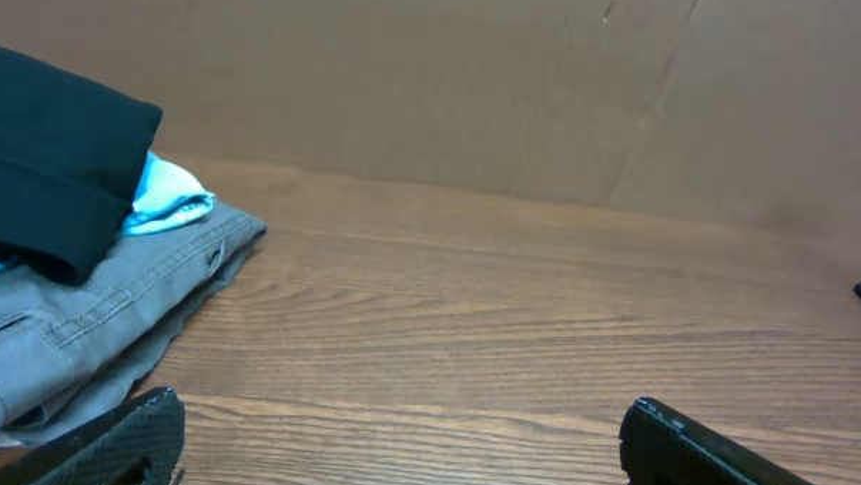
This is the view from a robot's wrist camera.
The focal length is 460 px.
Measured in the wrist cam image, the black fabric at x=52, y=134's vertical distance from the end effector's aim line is 12 mm up.
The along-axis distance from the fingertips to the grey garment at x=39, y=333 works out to 104 mm.
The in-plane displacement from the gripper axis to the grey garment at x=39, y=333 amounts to 171 mm left and 56 mm down.
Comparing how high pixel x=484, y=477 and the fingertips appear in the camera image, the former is lower.
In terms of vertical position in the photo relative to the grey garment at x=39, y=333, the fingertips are further down.
